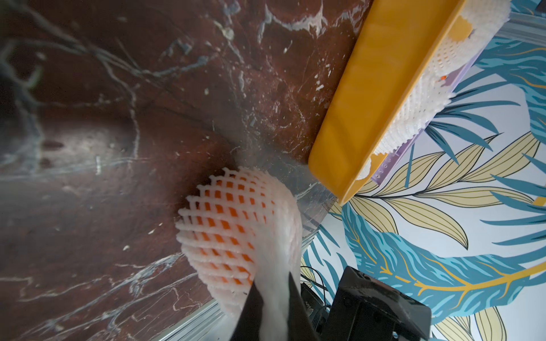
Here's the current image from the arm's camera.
<question>From the fingertips, how far forward (along the gripper axis) is the yellow tray at x=404, y=27?
a) 4.4in
b) 9.4in
c) 19.8in
d) 2.1in</question>
<answer>a</answer>
<question>State whether the yellow tray at x=404, y=27 appears left or right of the gripper.
a) left
b) right</question>
<answer>b</answer>
<question>Up or down from the gripper's aim in the wrist cam: how far to the yellow tray at x=404, y=27?
a) 4.5in up
b) 4.5in down</question>
<answer>a</answer>
